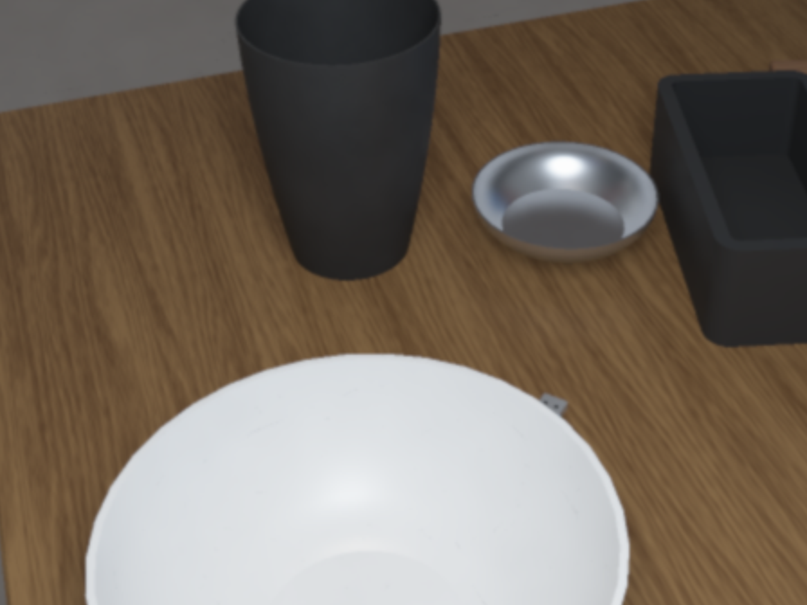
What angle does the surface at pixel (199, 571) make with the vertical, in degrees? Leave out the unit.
46

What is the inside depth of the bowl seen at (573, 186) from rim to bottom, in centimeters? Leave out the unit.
2

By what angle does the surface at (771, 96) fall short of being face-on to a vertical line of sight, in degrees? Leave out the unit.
90

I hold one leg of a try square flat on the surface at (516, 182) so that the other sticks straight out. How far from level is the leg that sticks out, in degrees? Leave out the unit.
46

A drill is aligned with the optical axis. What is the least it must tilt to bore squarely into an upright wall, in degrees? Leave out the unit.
40

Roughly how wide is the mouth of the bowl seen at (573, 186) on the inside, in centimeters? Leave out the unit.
10

